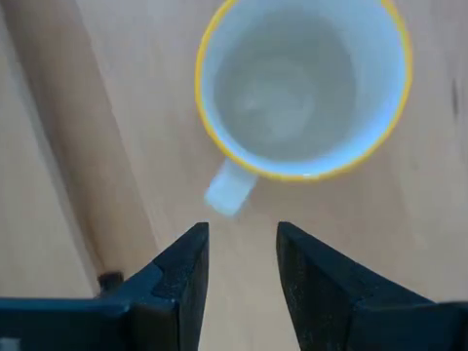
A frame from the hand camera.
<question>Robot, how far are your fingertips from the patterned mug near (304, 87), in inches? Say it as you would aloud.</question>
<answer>Six inches.</answer>
